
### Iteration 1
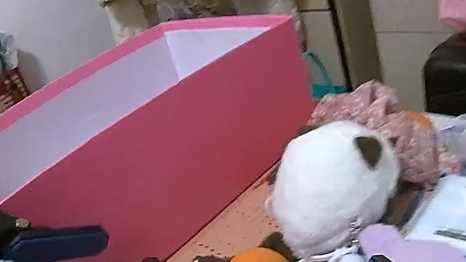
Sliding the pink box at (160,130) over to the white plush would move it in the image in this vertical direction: down.
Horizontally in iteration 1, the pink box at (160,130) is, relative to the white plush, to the left.

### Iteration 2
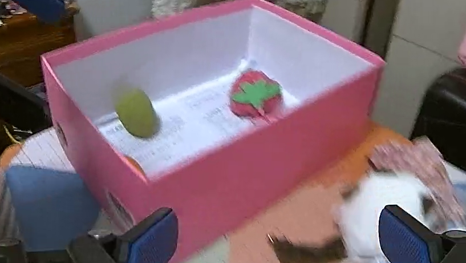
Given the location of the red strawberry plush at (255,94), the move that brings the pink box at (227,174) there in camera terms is 1.3 centimeters right, 7.1 centimeters up and 17.4 centimeters forward.
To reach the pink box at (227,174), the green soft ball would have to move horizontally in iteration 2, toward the right.
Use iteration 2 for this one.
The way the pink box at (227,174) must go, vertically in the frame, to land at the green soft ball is up.
